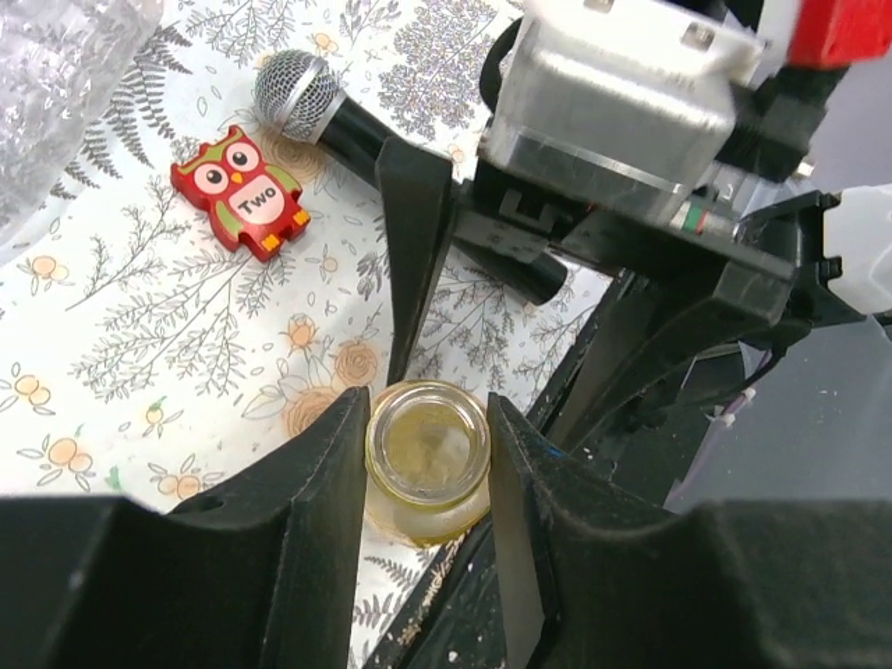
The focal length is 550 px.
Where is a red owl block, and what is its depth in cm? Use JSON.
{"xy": [248, 195], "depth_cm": 30.9}
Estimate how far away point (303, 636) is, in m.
0.08
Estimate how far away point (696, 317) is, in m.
0.17
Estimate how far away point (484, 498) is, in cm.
13.7
